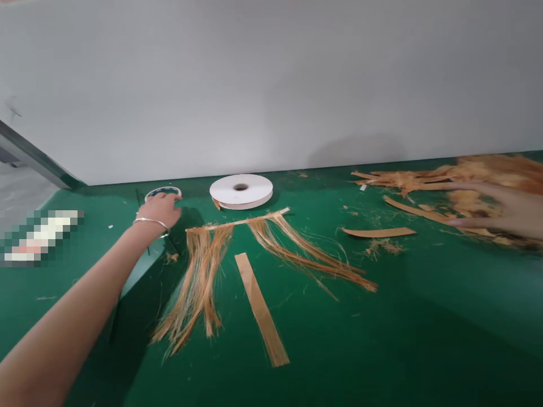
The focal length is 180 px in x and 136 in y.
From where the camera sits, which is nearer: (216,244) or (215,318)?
(215,318)

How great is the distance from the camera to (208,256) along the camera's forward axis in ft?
0.985

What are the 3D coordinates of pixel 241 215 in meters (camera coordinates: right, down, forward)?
(-0.066, 0.035, 0.384)

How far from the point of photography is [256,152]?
571 millimetres

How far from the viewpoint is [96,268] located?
190mm

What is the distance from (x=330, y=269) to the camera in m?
0.298

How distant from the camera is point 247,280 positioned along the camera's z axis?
27.1cm

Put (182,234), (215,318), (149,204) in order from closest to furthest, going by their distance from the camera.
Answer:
1. (215,318)
2. (149,204)
3. (182,234)

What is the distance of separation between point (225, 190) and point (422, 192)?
1.400ft

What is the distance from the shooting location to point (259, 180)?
1.483 ft

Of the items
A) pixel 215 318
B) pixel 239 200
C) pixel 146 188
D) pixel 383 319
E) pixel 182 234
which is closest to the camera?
pixel 215 318

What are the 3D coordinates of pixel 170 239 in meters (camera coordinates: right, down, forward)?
(-0.193, 0.093, 0.321)

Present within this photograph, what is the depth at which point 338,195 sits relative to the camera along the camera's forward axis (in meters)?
0.451

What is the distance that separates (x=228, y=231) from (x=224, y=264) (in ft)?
0.278

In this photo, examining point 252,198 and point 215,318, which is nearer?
point 215,318

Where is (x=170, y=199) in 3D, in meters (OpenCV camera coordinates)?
(-0.191, -0.011, 0.318)

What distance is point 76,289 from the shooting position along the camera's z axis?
17.4 centimetres

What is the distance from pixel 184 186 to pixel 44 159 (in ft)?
1.206

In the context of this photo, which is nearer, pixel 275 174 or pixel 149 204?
pixel 149 204

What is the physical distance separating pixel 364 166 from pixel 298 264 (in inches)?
16.17

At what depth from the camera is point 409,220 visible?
39.7 centimetres

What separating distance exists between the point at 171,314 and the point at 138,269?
11.3cm

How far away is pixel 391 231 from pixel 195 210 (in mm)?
379
